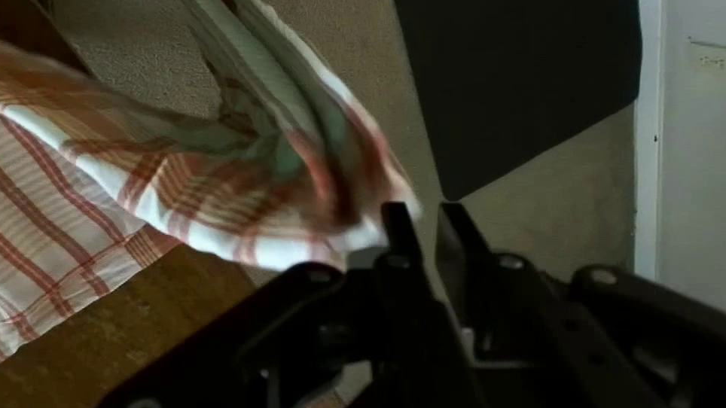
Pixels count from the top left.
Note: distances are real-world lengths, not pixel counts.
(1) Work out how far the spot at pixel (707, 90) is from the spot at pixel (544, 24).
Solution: 1.4 ft
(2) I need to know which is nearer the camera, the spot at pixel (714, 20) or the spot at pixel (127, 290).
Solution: the spot at pixel (127, 290)
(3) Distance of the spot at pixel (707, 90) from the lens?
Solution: 4.7 ft
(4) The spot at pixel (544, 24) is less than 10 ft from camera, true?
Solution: yes
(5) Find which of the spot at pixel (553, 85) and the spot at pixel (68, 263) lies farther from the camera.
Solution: the spot at pixel (553, 85)
